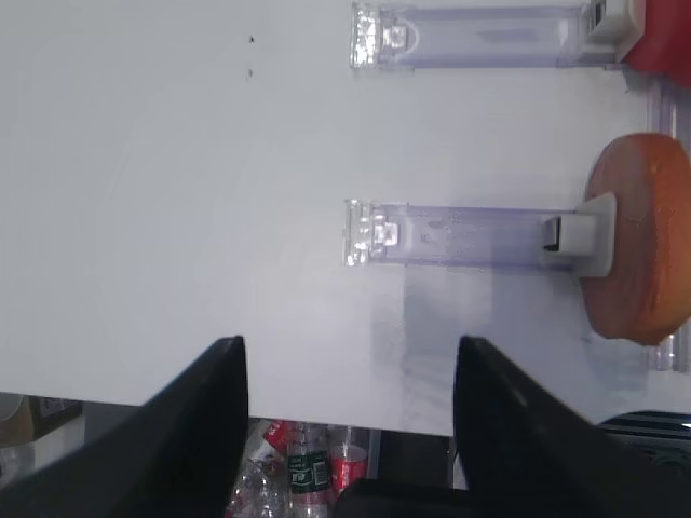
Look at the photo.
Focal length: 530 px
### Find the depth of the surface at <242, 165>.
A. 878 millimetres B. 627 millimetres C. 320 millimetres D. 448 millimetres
C

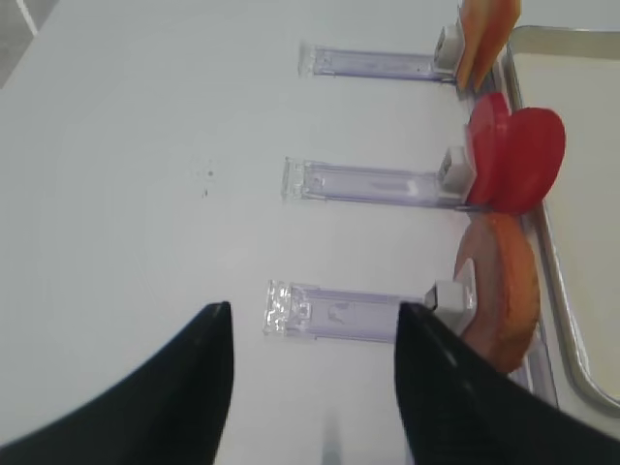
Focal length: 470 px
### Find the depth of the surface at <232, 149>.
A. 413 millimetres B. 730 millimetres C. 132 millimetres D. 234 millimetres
A

